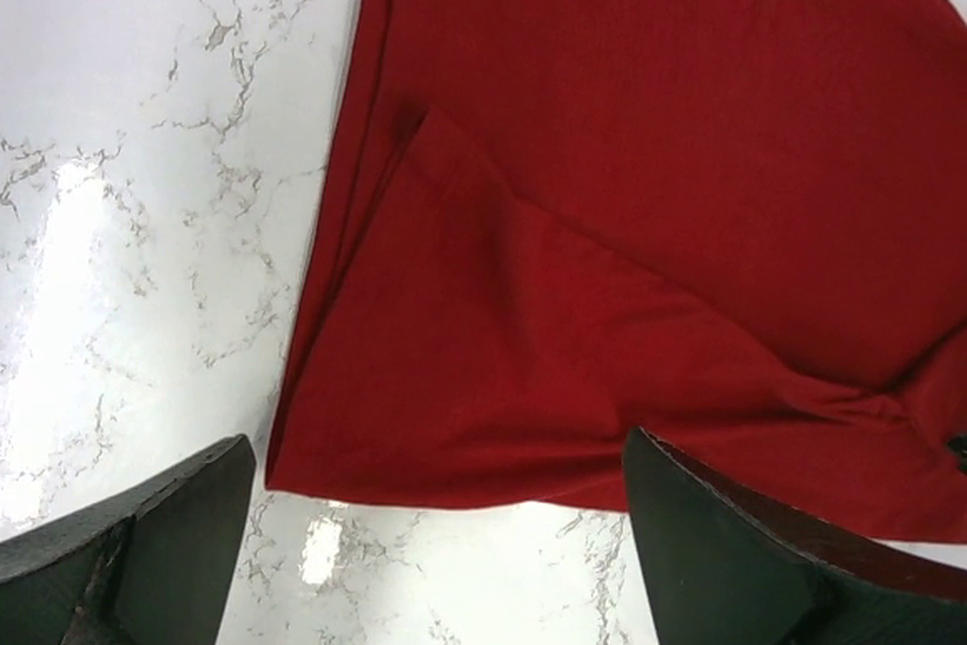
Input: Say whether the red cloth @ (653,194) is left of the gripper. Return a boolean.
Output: false
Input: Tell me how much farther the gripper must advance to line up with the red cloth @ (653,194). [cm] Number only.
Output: 19.9
